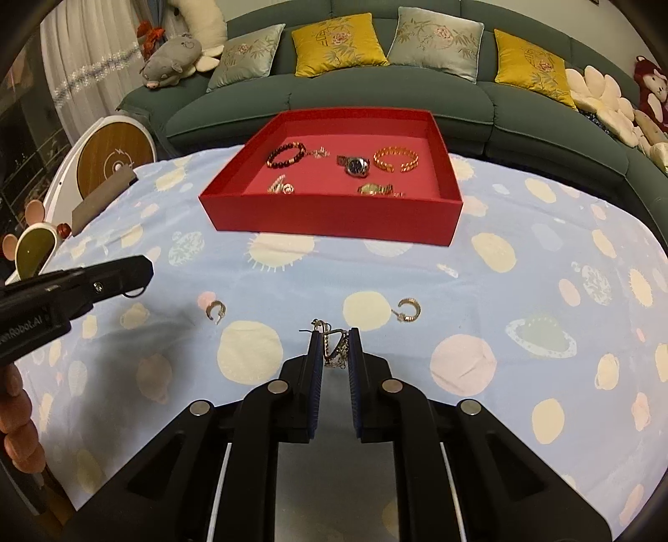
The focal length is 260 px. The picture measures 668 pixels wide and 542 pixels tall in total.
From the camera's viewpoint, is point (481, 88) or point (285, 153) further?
point (481, 88)

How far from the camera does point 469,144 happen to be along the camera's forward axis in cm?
73.3

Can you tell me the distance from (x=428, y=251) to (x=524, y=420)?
159 mm

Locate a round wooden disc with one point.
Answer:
(113,159)

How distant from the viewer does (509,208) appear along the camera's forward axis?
0.236 m

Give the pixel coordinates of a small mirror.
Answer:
(34,250)

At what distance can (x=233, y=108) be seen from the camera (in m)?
0.816

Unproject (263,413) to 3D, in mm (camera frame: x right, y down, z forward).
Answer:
(-20, 41, 64)

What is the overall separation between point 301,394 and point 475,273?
175mm

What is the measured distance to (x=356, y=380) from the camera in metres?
0.085

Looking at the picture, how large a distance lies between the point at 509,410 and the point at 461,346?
0.060 meters

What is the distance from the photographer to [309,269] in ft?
0.697

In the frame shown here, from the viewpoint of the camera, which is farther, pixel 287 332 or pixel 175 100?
pixel 175 100

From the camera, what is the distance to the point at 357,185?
0.281m

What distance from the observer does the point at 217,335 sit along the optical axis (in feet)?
0.597

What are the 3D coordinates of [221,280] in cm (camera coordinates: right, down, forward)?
(-10.2, 0.9, 21.7)

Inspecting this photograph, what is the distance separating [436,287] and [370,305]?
54mm

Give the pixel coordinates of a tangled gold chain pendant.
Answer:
[336, 348]

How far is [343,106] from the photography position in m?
0.723

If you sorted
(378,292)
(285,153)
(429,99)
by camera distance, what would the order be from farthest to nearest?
(429,99) > (285,153) > (378,292)
